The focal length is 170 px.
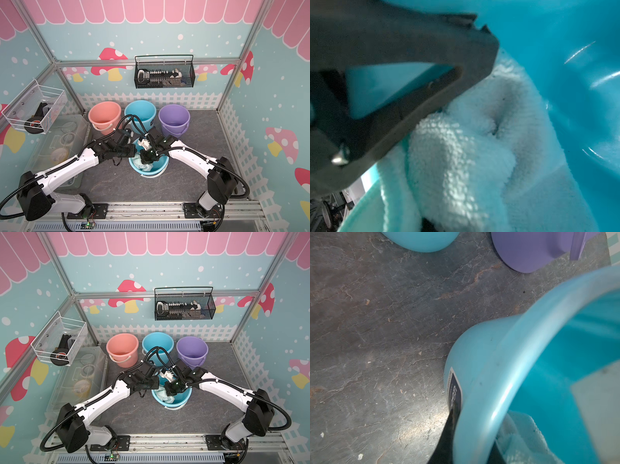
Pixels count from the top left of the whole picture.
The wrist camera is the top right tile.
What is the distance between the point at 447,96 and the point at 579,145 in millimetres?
174

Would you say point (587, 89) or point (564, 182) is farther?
point (587, 89)

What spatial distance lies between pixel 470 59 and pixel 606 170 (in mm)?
188

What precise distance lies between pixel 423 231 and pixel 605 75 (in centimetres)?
18.1

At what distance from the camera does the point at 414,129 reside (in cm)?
7.2

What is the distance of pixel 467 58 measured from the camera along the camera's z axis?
66mm

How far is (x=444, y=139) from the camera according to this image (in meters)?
0.069

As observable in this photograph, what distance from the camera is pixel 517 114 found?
87mm

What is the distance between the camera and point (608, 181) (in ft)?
0.589

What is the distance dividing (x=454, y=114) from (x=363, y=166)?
4.3 cm

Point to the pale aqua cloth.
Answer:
(466, 156)

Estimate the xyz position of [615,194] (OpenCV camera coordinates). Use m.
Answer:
(0.138, 0.069, 0.176)

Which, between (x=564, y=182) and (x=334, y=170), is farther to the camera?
(x=564, y=182)

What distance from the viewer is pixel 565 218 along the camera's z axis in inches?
4.33

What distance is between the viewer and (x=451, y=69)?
68mm

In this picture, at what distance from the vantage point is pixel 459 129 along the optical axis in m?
0.070

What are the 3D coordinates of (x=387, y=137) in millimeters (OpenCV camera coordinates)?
(-32, 8, 65)
